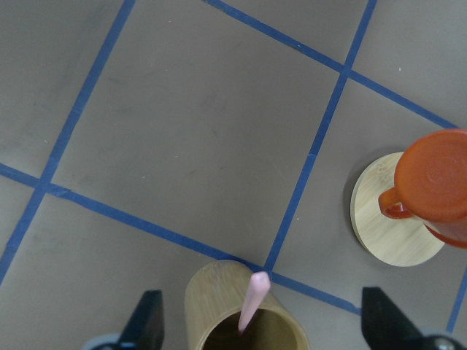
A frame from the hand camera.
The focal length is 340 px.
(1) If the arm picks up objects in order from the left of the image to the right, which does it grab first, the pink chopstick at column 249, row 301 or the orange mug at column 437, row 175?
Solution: the pink chopstick
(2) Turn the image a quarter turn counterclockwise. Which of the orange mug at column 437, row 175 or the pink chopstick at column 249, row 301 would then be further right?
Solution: the pink chopstick
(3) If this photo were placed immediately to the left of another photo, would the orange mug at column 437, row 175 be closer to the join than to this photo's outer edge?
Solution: yes
